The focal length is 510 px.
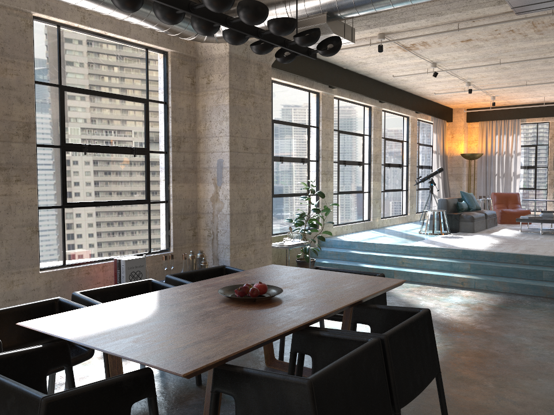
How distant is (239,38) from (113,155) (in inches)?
114

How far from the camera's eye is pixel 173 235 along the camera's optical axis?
6530 millimetres

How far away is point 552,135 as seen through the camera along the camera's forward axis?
14.2 metres

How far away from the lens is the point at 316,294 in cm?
351

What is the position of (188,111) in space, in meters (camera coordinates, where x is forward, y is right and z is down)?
(6.67, -1.16, -1.26)

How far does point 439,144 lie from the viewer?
47.3 ft

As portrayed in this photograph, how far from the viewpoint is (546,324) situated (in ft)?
17.9

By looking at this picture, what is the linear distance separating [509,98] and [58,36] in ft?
38.1

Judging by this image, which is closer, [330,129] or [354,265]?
[354,265]

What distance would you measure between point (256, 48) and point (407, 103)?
9.27m

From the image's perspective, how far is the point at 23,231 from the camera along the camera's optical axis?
16.2 ft

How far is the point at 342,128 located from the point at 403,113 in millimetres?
2955

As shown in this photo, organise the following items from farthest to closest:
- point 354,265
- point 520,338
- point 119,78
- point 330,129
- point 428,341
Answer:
point 330,129, point 354,265, point 119,78, point 520,338, point 428,341

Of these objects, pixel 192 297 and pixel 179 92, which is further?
pixel 179 92

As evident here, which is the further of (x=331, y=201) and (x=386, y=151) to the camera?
(x=386, y=151)

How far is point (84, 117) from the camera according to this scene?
5.51 m

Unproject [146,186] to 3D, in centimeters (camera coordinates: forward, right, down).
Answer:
(623, -159, -25)

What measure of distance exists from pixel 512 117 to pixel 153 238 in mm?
12029

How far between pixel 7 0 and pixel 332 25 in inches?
122

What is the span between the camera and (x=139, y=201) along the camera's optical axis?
6.14 m

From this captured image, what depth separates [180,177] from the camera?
260 inches

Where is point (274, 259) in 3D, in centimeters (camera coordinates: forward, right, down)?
(837, -4, 86)

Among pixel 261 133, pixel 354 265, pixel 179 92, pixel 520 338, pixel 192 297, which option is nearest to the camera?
pixel 192 297
